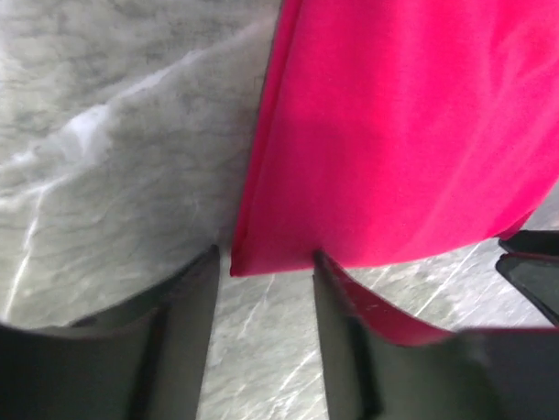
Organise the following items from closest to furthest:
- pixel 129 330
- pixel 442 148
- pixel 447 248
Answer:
1. pixel 129 330
2. pixel 442 148
3. pixel 447 248

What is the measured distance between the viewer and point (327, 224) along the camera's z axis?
0.15 m

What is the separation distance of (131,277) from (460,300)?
27.3 centimetres

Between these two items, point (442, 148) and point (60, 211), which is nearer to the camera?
point (60, 211)

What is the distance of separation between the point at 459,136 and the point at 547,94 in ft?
0.19

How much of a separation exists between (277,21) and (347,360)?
0.10 meters

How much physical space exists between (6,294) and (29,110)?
0.217 ft

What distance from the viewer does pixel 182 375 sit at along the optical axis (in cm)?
9.7

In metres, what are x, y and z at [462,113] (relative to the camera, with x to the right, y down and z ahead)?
(0.073, -0.039, 0.143)

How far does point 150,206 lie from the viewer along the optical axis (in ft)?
0.41

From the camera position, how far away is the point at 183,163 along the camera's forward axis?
0.12 meters

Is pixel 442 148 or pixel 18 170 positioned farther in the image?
pixel 442 148

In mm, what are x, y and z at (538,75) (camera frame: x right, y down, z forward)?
(113, -58, 155)

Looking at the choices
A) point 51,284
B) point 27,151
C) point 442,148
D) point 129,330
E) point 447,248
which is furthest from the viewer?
point 447,248

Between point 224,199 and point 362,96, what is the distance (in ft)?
0.20

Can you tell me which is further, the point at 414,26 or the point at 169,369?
the point at 414,26

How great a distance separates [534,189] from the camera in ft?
0.69

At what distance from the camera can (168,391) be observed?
84mm

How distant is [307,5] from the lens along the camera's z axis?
0.11 m

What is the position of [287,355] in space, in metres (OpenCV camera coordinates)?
(0.005, 0.092, 0.225)

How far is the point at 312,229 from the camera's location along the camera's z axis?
0.497 ft

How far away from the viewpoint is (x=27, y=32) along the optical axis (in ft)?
0.28
